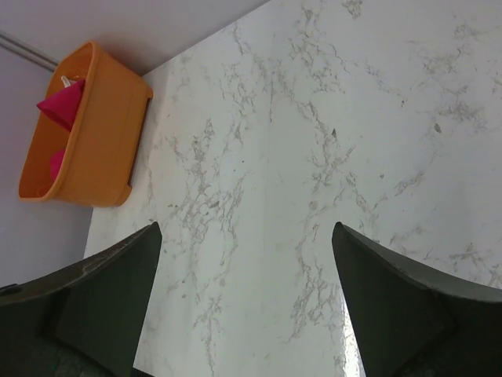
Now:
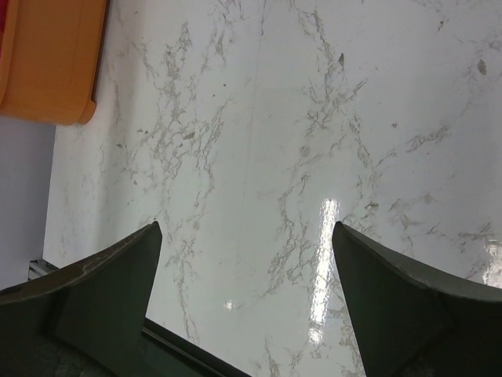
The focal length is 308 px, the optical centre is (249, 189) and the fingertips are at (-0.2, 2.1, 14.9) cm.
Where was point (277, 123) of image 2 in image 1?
[288, 186]
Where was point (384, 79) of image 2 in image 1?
[368, 144]
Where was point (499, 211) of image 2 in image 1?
[476, 232]
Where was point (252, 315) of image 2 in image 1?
[280, 362]
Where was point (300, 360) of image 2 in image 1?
out of view
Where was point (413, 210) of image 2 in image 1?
[409, 241]
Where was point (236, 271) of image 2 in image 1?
[261, 320]
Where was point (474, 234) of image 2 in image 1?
[462, 254]
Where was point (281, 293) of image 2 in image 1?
[305, 335]
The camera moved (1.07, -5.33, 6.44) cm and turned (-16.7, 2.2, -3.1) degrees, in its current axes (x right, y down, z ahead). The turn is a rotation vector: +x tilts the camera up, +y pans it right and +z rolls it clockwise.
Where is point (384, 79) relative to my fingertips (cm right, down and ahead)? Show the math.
Same point in image 1: (368, 144)
Lens distortion: small
Corrected for the turn = (368, 144) rotated by (16.7, -2.2, 3.1) degrees = (369, 54)
Parallax in y = 54 - 79 = -25 px
Pixels from centre = 54 - 189 = -135 px
Depth = (focal length * move down - pixels from centre * move ahead) / parallax = (308 * (-5.33) - (-135) * 6.44) / (-25) = (-1641.64 - (-869.4)) / (-25) = -772.24 / (-25) = 30.9 cm
Right of the camera ≈ 13.7 cm
Down from the camera ≈ -11.1 cm
From the fingertips = (right, down, depth) - fingertips = (13.7, -11.1, 30.9) - (-0.2, 2.1, 14.9) = (13.9, -13.2, 16.0) cm
Would closing now pinch that exact spot? no
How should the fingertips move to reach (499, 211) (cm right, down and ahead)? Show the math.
Same point in image 1: (476, 232)
Lens distortion: small
Corrected for the turn = (476, 232) rotated by (16.7, -2.2, 3.1) degrees = (457, 153)
Parallax in y = 153 - 211 = -58 px
Pixels from centre = 153 - 189 = -36 px
Depth = (focal length * move down - pixels from centre * move ahead) / parallax = (308 * (-5.33) - (-36) * 6.44) / (-58) = (-1641.64 - (-231.84)) / (-58) = -1409.8 / (-58) = 24.3 cm
Right of the camera ≈ 20.0 cm
Down from the camera ≈ 1.8 cm
From the fingertips = (right, down, depth) - fingertips = (20.0, 1.8, 24.3) - (-0.2, 2.1, 14.9) = (20.2, -0.3, 9.4) cm
Would closing now pinch that exact spot? no
